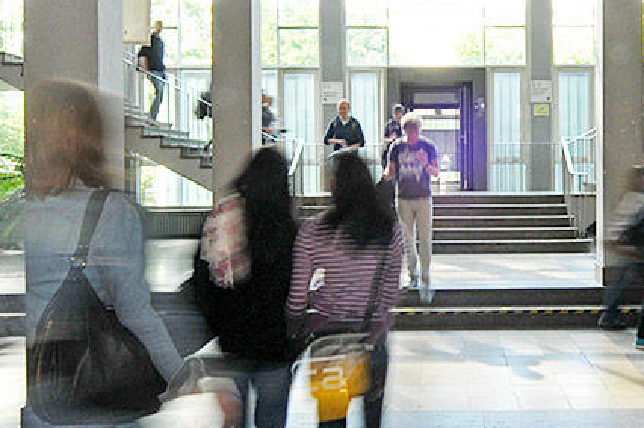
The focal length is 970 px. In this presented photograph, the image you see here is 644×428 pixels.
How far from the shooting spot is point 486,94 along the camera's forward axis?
18.3 m

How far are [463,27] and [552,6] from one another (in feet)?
5.78

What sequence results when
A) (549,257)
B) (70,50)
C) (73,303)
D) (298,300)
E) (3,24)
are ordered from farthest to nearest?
(3,24), (549,257), (70,50), (298,300), (73,303)

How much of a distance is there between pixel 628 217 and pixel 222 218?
393cm

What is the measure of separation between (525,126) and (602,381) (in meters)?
12.3

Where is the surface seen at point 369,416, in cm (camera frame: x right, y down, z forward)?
(20, 82, 397)

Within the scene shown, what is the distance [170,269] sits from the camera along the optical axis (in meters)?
11.5

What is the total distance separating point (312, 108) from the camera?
1862 centimetres

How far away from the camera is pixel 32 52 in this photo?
548 cm

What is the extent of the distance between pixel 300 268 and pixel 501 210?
9.84m

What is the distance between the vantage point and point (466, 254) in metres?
12.1

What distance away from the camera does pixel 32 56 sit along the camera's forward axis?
18.0 feet

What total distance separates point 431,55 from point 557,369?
12551mm

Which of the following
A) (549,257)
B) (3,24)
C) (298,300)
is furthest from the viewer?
(3,24)

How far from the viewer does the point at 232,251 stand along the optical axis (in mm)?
3633

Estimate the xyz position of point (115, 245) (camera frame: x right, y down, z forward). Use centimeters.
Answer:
(-52, 8, 256)

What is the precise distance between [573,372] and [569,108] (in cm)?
1233

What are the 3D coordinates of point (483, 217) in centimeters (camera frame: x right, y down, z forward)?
(217, 4, 1286)

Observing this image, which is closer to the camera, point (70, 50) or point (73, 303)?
point (73, 303)

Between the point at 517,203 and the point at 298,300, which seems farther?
the point at 517,203

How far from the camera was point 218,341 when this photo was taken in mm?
3809

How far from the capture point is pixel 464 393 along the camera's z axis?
615 centimetres
